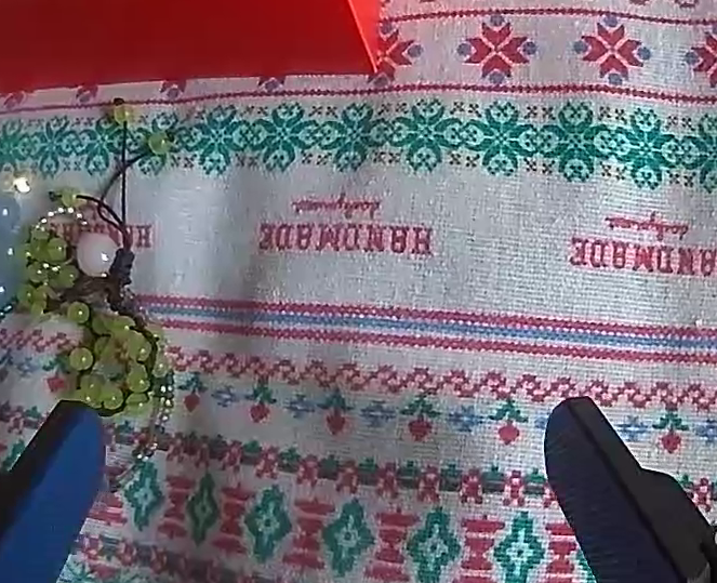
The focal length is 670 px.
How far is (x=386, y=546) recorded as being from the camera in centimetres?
13.6

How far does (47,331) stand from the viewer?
0.546ft

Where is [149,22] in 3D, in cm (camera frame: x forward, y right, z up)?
(13.9, -4.8, 6.2)

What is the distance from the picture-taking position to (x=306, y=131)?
159 mm

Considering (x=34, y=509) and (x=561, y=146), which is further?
(x=561, y=146)

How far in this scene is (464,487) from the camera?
138 millimetres

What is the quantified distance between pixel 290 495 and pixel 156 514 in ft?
0.12

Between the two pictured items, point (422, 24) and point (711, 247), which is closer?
point (711, 247)

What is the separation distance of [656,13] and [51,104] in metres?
0.17

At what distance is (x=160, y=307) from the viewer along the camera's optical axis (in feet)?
0.53

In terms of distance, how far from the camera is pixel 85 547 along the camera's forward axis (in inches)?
5.93

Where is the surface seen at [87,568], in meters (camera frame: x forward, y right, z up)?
(0.150, -0.068, -0.072)

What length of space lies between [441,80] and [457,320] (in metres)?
0.06

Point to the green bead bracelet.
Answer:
[97,323]

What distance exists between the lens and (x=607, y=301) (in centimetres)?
14.2

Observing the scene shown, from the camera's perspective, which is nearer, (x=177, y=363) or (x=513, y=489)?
(x=513, y=489)

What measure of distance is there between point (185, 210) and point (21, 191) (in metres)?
0.06

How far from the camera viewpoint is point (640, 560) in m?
0.08
